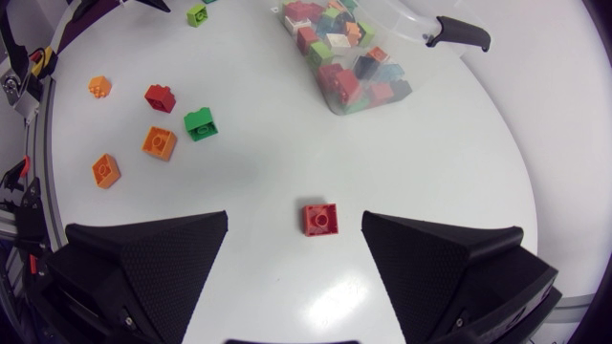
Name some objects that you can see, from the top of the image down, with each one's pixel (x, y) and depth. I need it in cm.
1. red toy brick: [298, 10], 24.6 cm
2. red toy brick: [316, 10], 19.8 cm
3. green toy brick: [196, 15], 28.4 cm
4. white toy brick: [292, 26], 29.0 cm
5. green toy brick: [367, 32], 13.7 cm
6. red toy brick: [306, 35], 26.0 cm
7. white toy brick: [338, 44], 18.9 cm
8. orange toy brick: [377, 53], 14.7 cm
9. green toy brick: [319, 54], 24.3 cm
10. clear plastic container: [361, 54], 16.3 cm
11. red toy brick: [326, 74], 24.5 cm
12. red toy brick: [349, 89], 21.5 cm
13. red toy brick: [379, 94], 23.8 cm
14. red toy brick: [160, 97], 21.7 cm
15. green toy brick: [364, 101], 24.9 cm
16. green toy brick: [199, 124], 21.4 cm
17. orange toy brick: [160, 143], 21.2 cm
18. red toy brick: [318, 220], 22.6 cm

